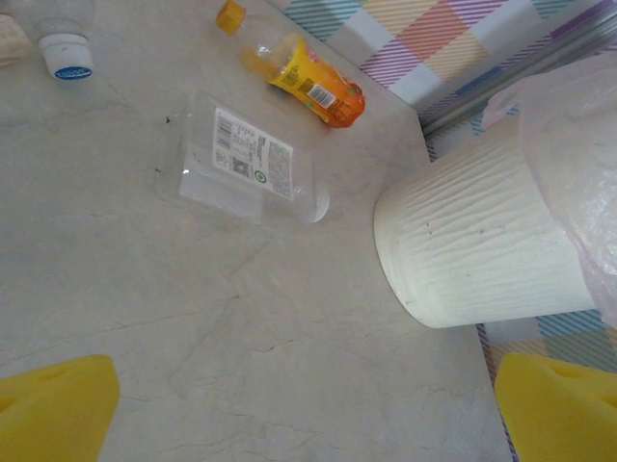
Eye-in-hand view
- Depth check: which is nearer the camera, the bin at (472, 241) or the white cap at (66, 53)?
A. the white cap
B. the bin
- A
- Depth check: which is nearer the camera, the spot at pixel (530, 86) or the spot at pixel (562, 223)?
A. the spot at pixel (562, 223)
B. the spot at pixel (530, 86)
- A
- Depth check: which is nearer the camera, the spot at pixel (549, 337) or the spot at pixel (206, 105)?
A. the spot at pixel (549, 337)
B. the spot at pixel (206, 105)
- B
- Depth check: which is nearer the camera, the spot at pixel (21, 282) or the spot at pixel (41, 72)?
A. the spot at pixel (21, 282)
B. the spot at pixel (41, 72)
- A
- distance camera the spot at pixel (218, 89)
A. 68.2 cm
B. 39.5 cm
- B
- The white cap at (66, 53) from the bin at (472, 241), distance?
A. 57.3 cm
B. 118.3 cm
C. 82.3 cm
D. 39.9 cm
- D
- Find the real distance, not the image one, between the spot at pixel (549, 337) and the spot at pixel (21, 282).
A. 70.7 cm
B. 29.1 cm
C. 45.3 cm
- A
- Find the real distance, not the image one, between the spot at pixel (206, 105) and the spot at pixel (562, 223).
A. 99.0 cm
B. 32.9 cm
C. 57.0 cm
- B
